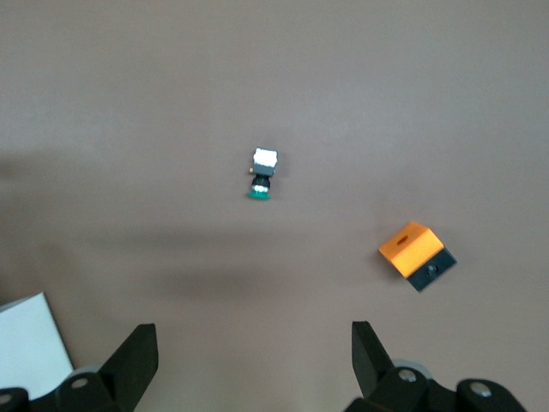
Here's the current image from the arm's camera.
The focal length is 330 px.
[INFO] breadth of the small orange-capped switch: 0.073 m
